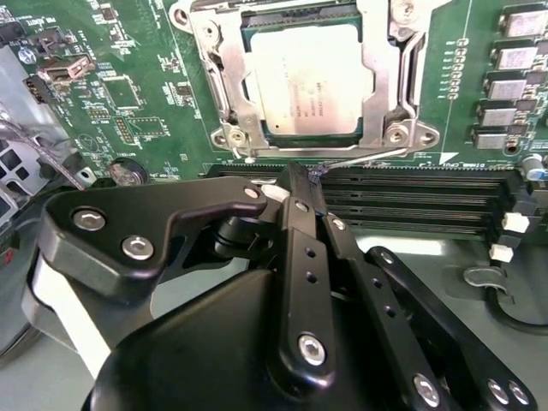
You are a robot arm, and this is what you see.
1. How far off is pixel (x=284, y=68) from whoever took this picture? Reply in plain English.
Depth: 12.7 centimetres.
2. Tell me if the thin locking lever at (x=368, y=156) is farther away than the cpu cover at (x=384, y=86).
yes
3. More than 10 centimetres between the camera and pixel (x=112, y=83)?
yes
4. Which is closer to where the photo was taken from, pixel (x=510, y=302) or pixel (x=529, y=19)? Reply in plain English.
Pixel (x=529, y=19) is nearer the lens.
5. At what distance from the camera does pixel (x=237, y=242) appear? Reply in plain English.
11.3 centimetres from the camera.
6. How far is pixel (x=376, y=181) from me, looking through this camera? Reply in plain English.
Somewhere near 15.9 centimetres.
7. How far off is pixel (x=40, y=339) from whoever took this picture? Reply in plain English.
Looks like 17.7 centimetres.
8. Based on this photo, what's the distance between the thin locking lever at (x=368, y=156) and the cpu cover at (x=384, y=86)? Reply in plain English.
The distance is about 3.4 centimetres.
